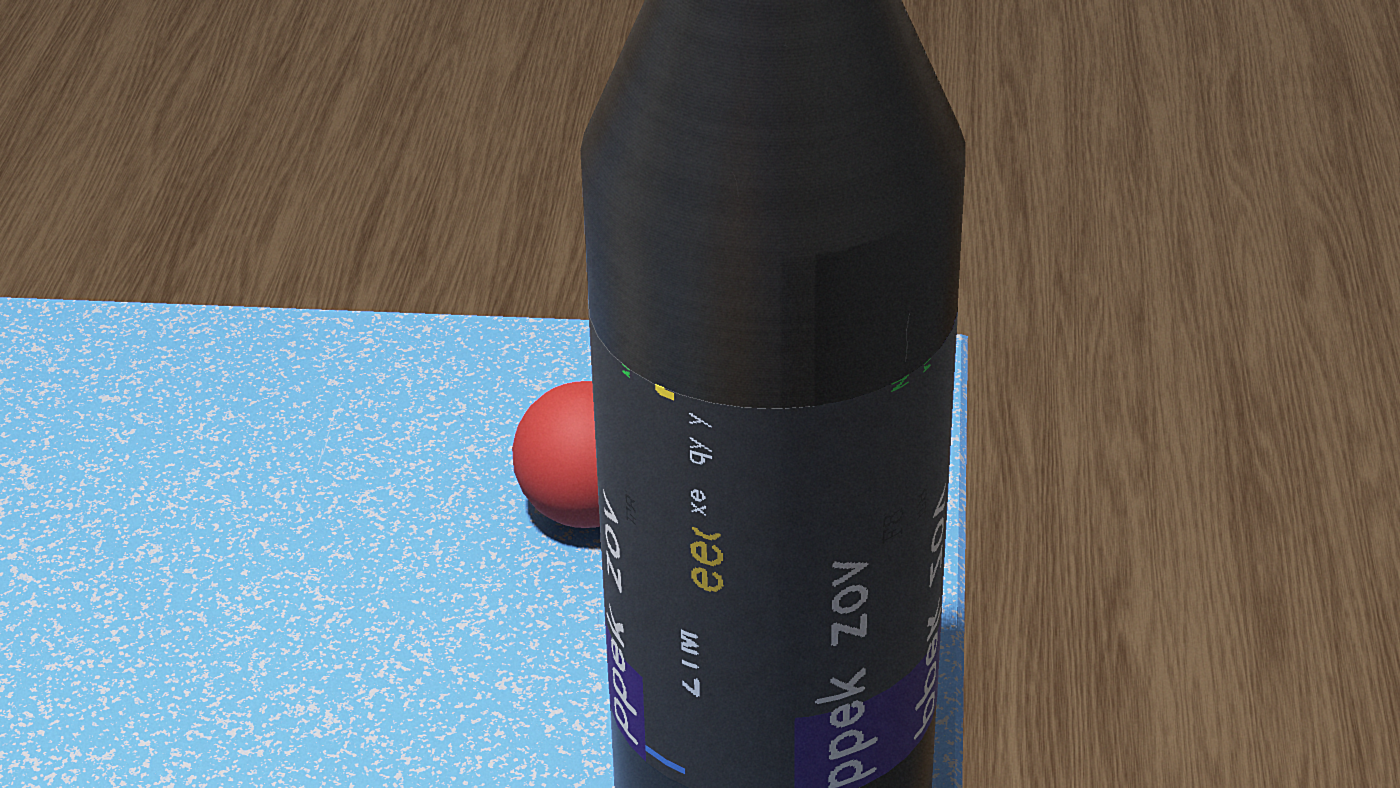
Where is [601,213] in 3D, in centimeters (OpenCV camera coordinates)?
(-1.9, -3.5, 49.5)

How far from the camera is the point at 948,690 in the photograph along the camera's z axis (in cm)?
64.9

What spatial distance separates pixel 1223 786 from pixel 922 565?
3.738 ft

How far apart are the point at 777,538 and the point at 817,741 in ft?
0.195

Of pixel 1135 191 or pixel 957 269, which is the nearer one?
pixel 957 269

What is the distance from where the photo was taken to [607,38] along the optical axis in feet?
7.869

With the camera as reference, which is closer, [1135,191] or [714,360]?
[714,360]

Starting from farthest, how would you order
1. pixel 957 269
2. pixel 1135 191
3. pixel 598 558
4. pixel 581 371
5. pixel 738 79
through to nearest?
pixel 1135 191 > pixel 581 371 > pixel 598 558 > pixel 957 269 > pixel 738 79

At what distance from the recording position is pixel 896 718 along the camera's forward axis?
1.851 feet

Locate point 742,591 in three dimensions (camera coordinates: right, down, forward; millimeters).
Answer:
(9, 41, 528)

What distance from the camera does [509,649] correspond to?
664 mm

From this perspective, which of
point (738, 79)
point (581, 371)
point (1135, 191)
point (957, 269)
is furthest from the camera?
point (1135, 191)

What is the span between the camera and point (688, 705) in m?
0.553

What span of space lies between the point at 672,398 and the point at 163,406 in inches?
11.33

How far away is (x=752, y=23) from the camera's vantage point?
466 mm

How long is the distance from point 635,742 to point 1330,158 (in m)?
1.750

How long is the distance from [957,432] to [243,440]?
204 millimetres

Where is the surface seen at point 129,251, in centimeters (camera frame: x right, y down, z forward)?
(-47.3, -11.8, 213.0)

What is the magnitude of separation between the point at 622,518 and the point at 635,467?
0.018m

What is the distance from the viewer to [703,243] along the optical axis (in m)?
0.478

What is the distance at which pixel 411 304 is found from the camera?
2062mm

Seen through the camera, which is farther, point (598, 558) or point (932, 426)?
point (598, 558)

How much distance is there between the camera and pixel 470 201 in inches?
85.87
